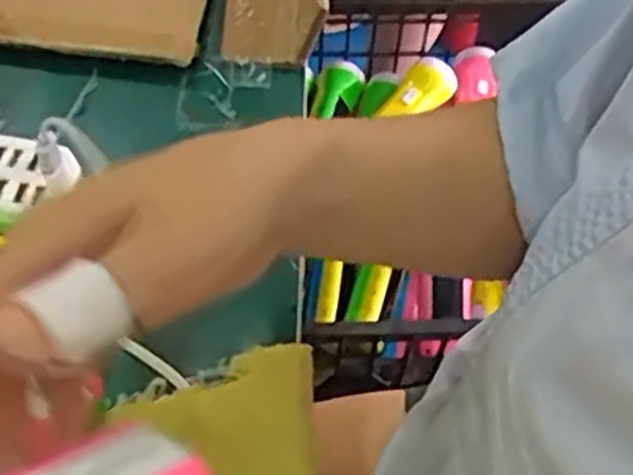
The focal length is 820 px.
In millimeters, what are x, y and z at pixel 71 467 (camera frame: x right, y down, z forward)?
(-62, 58, 205)

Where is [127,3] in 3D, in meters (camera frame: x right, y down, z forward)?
(-0.117, -0.144, 0.502)

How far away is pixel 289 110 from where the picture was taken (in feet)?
1.617

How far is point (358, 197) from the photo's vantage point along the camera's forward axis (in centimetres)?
29.6

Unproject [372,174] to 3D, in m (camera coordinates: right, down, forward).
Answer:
(0.020, -0.022, 0.297)

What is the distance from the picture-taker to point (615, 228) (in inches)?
10.14

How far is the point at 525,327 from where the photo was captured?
0.906ft

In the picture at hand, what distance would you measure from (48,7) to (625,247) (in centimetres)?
37.8

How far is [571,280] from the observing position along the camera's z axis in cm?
26.7

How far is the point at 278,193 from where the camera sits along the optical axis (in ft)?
0.854

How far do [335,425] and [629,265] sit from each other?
31.0 centimetres

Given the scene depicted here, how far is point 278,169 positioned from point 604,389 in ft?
0.382

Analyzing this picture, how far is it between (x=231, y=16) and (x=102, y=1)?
7.9 centimetres

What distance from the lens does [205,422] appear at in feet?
1.165

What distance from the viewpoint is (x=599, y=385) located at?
22.7 centimetres

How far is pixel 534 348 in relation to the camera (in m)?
0.265
